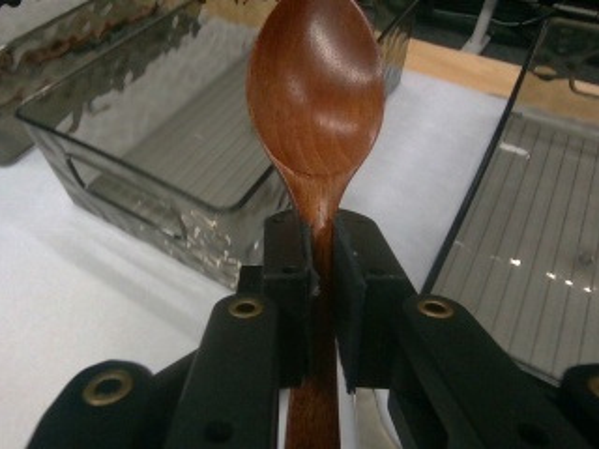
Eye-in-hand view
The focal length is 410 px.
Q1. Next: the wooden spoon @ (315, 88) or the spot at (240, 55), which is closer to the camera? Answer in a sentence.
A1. Of the wooden spoon @ (315, 88) and the spot at (240, 55), nearest the camera position is the wooden spoon @ (315, 88).

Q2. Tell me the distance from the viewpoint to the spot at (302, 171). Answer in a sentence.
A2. The z-distance from the camera to the spot at (302, 171) is 100 mm.

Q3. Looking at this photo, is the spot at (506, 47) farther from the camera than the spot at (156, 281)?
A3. Yes

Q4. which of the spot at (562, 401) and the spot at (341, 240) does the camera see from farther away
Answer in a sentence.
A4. Out of the spot at (562, 401) and the spot at (341, 240), the one further from the camera is the spot at (341, 240).

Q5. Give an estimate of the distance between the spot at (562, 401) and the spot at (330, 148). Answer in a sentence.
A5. The distance of the spot at (562, 401) from the spot at (330, 148) is about 66 mm.

